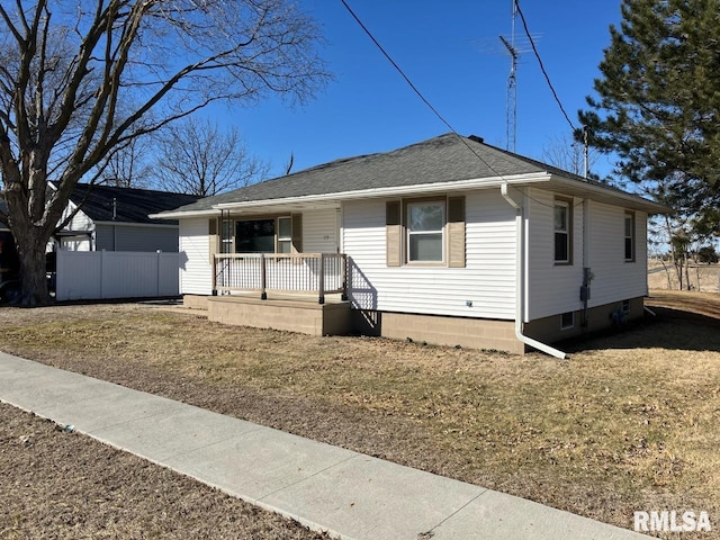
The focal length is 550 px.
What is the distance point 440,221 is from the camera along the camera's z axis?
10648mm

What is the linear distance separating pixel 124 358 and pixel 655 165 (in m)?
15.4

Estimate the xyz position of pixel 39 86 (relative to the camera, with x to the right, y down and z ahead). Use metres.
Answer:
(-11.36, -6.53, 19.53)

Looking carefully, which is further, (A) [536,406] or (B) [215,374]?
(B) [215,374]

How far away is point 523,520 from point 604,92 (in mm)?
16608

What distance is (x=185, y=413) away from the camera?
584 centimetres

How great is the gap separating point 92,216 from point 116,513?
887 inches

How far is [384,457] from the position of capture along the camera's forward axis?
4570 millimetres

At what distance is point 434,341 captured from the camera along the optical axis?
34.7 feet

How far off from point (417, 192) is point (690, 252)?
2353cm

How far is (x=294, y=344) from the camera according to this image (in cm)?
1038

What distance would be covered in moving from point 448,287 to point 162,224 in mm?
18743

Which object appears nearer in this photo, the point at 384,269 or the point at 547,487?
the point at 547,487

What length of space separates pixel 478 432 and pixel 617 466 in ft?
4.11

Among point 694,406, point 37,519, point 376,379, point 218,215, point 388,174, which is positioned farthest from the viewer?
point 218,215

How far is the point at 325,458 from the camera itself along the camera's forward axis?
4.50 m

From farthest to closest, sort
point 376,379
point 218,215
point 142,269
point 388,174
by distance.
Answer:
1. point 142,269
2. point 218,215
3. point 388,174
4. point 376,379

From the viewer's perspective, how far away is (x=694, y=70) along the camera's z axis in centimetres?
1398

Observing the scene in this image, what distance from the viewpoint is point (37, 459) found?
4.55 meters

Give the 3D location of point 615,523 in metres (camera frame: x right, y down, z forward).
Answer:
(1.58, 1.57, 3.40)

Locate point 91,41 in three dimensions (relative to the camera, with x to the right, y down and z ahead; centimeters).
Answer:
(-863, -736, 1769)

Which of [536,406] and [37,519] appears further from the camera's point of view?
[536,406]

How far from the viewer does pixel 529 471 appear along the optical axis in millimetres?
4277
